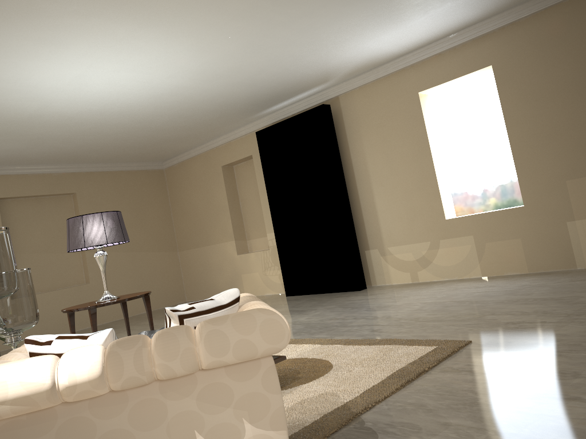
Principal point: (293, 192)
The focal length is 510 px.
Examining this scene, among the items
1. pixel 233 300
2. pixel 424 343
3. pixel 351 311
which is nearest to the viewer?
pixel 233 300

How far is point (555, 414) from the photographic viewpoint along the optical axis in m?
1.66

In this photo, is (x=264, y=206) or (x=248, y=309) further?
(x=264, y=206)

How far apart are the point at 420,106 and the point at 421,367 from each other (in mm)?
3400

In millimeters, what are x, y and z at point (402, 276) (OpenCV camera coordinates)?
(1187, 916, 5519)

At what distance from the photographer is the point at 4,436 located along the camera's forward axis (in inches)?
49.1

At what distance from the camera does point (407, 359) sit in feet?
8.41

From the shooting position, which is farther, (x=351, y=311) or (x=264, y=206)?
(x=264, y=206)

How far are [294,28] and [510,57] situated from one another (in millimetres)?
2025

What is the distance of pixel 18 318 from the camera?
225 cm

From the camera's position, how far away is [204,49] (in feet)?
13.6

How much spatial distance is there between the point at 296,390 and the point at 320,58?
3.35 metres

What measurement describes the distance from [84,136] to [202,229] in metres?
2.48

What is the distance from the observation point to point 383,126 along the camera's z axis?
18.2 ft

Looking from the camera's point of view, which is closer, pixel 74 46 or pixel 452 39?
pixel 74 46

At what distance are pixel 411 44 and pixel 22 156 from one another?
496cm

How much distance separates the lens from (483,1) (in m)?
4.25

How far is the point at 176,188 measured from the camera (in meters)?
8.34

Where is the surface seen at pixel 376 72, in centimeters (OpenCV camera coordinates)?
(91, -130, 551)

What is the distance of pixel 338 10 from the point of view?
12.7 feet

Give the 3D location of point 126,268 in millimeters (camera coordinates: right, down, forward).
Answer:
(-2534, 1160, 7724)

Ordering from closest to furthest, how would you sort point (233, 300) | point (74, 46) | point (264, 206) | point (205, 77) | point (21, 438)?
point (21, 438)
point (233, 300)
point (74, 46)
point (205, 77)
point (264, 206)

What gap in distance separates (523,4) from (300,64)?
2057 millimetres
